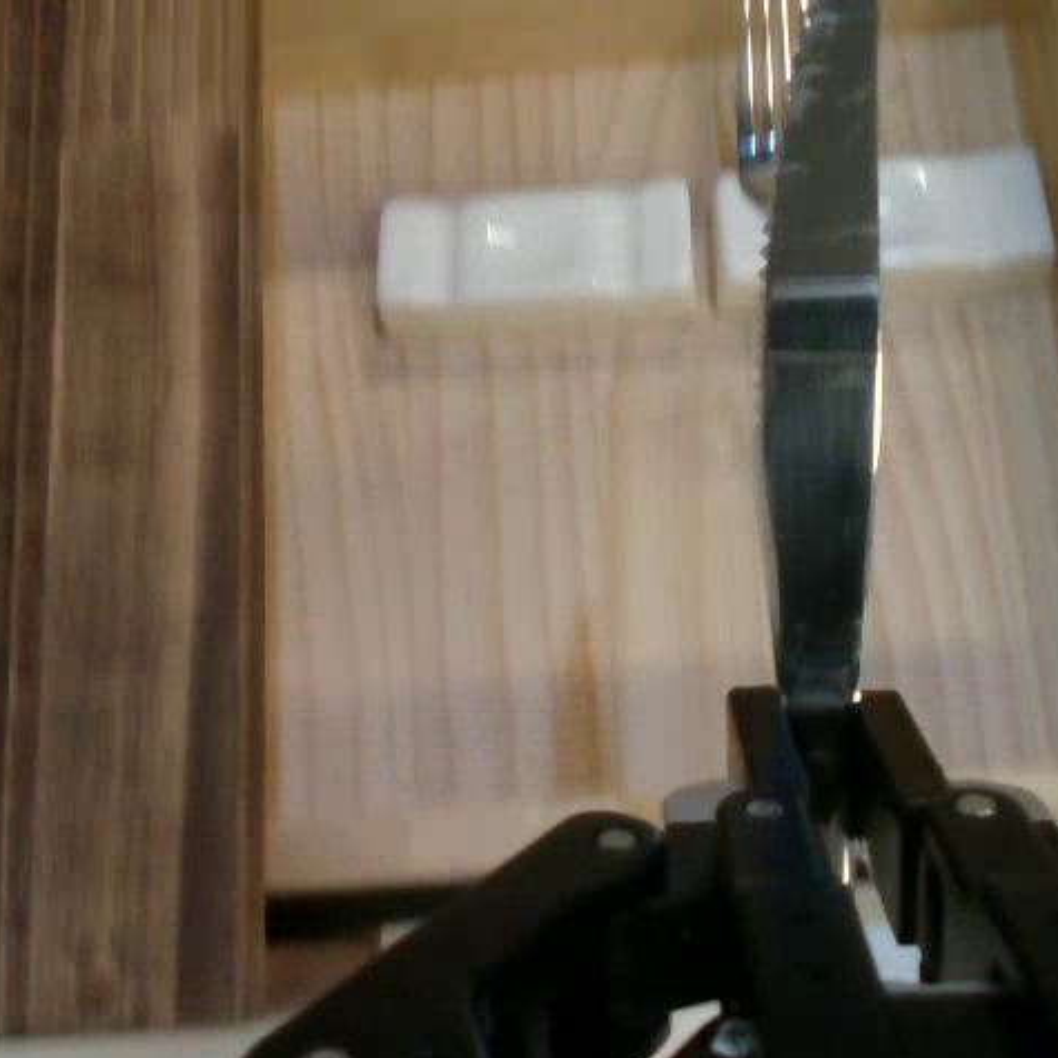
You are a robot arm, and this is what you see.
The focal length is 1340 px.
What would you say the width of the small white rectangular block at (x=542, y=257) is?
Approximately 4.5 cm.

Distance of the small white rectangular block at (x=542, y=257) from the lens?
Approximately 43.8 cm.

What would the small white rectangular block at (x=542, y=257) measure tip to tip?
Approximately 10.2 cm.

